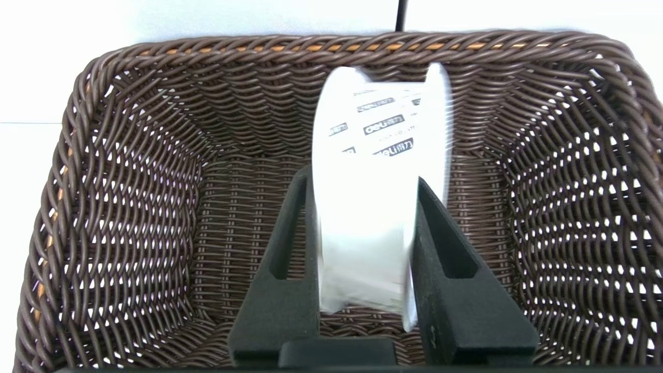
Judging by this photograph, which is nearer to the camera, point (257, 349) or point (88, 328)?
point (257, 349)

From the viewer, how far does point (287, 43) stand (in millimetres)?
182

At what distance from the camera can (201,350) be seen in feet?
0.658

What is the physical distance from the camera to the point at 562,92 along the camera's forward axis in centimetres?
18.5

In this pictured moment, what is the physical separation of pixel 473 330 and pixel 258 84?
170 millimetres

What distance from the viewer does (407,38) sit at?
176mm

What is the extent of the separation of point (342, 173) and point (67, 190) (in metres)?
0.147

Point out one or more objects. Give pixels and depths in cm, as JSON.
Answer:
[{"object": "roll", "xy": [378, 156], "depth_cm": 12.4}]

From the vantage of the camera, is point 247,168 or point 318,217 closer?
point 318,217

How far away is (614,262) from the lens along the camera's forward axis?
0.526ft

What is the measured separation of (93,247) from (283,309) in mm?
145

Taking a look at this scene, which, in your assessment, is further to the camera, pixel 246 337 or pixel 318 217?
pixel 318 217

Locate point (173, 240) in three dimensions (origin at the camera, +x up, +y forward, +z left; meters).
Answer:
(-0.036, 0.235, 0.111)

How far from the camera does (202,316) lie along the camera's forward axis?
237 mm

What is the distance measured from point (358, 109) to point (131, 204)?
0.157 meters

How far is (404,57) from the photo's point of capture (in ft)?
0.574

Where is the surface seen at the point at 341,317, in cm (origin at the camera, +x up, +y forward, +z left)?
(-9.0, 23.2, -0.7)

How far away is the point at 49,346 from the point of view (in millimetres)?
153
